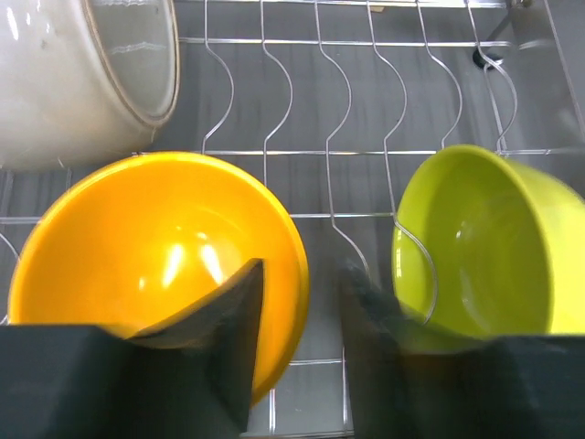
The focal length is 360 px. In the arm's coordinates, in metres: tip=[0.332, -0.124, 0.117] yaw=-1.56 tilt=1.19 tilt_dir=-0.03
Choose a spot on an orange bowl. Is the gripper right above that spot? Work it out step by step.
Orange bowl: pixel (155, 247)
Going straight down, the gripper lands at: (299, 266)
Error right in the picture ≈ -0.068 m
Error up in the picture ≈ 0.014 m
Picture right, in the arm's axes = (cos(yaw), sin(yaw)) = (cos(-1.56), sin(-1.56)) = (0.011, -1.000)
Picture up, in the arm's axes = (-sin(yaw), cos(yaw)) = (1.000, 0.011)
Move = error right × picture right + error up × picture up = -0.068 × (0.011, -1.000) + 0.014 × (1.000, 0.011) = (0.013, 0.068) m
New position = tip + move = (0.332, -0.124) + (0.013, 0.068) = (0.345, -0.056) m
Distance to move = √(0.013² + 0.068²) = 0.069 m
Lined up (within 0.02 m)? 0.069 ≥ 0.02, so no
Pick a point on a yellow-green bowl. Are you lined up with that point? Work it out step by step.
Yellow-green bowl: pixel (484, 247)
Going straight down, the gripper lands at: (299, 266)
Error right in the picture ≈ 0.096 m
Error up in the picture ≈ 0.015 m
Picture right, in the arm's axes = (cos(yaw), sin(yaw)) = (cos(-1.56), sin(-1.56)) = (0.011, -1.000)
Picture up, in the arm's axes = (-sin(yaw), cos(yaw)) = (1.000, 0.011)
Move = error right × picture right + error up × picture up = 0.096 × (0.011, -1.000) + 0.015 × (1.000, 0.011) = (0.016, -0.096) m
New position = tip + move = (0.332, -0.124) + (0.016, -0.096) = (0.348, -0.220) m
Distance to move = √(0.016² + (-0.096)²) = 0.097 m
Lined up (within 0.02 m)? 0.097 ≥ 0.02, so no
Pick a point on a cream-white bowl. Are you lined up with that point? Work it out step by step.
Cream-white bowl: pixel (83, 82)
Going straight down, the gripper lands at: (299, 266)
Error right in the picture ≈ -0.082 m
Error up in the picture ≈ 0.061 m
Picture right, in the arm's axes = (cos(yaw), sin(yaw)) = (cos(-1.56), sin(-1.56)) = (0.011, -1.000)
Picture up, in the arm's axes = (-sin(yaw), cos(yaw)) = (1.000, 0.011)
Move = error right × picture right + error up × picture up = -0.082 × (0.011, -1.000) + 0.061 × (1.000, 0.011) = (0.060, 0.083) m
New position = tip + move = (0.332, -0.124) + (0.060, 0.083) = (0.392, -0.041) m
Distance to move = √(0.060² + 0.083²) = 0.102 m
Lined up (within 0.02 m)? 0.102 ≥ 0.02, so no
